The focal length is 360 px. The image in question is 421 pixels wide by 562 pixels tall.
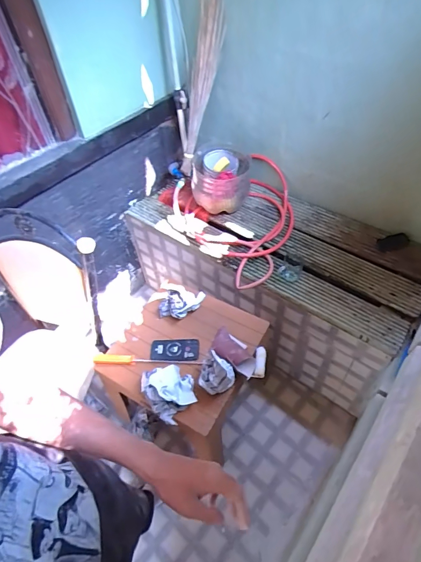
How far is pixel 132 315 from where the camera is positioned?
202.8cm

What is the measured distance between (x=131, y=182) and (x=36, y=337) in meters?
0.738

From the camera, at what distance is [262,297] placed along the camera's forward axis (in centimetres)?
138.7

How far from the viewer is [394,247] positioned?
136.6cm

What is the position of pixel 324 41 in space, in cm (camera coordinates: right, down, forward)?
(36.4, -76.4, 114.2)

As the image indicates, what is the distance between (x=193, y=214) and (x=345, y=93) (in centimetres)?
72.8

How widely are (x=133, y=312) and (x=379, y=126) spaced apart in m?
1.467

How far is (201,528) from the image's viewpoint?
4.309 feet

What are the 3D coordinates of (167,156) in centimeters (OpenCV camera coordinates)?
(-19.4, -56.4, 162.5)

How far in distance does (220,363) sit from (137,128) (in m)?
0.978

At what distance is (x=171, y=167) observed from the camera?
159.7 cm

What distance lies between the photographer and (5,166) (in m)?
1.131

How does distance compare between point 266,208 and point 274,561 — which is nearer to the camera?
point 274,561

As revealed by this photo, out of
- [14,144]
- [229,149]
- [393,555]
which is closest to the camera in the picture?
[393,555]

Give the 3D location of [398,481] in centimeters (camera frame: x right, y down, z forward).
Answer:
(21.6, 23.0, 41.2)

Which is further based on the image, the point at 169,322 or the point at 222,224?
the point at 222,224

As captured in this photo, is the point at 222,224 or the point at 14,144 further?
the point at 222,224

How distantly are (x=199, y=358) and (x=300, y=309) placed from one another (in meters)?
0.395

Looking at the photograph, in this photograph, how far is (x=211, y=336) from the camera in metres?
1.285

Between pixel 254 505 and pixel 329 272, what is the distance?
937 mm

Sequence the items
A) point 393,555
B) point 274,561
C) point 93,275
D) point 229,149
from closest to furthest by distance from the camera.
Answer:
1. point 393,555
2. point 93,275
3. point 274,561
4. point 229,149

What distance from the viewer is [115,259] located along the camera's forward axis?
1.717 m

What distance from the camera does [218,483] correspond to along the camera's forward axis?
49.4 cm
